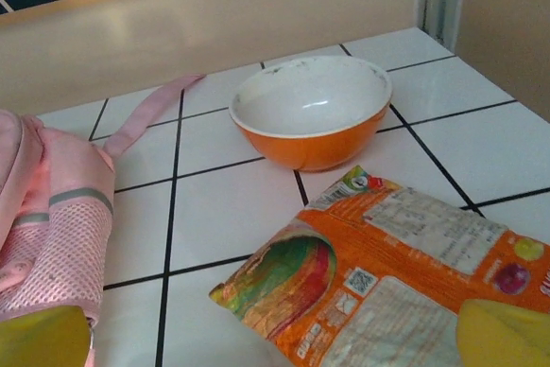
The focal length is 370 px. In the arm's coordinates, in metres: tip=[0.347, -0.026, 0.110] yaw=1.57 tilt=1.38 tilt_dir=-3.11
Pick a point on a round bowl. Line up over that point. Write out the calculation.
Round bowl: pixel (310, 106)
Spot straight below the gripper: below the image
Gap right in the image ≈ 0.028 m
Gap up in the image ≈ 0.239 m
Image right, in the arm's axes = (cos(yaw), sin(yaw)) = (cos(1.57), sin(1.57)) = (0.001, 1.000)
Image up, in the arm's axes = (-sin(yaw), cos(yaw)) = (-1.000, 0.001)
Move = gap right × image right + gap up × image up = 0.028 × (0.001, 1.000) + 0.239 × (-1.000, 0.001) = (-0.239, 0.028) m
Target = tip + move = (0.347, -0.026) + (-0.239, 0.028) = (0.108, 0.002) m
Length of the move = √((-0.239)² + 0.028²) = 0.241 m
Lined up before the move (within 0.02 m)? 0.241 ≥ 0.02, so no
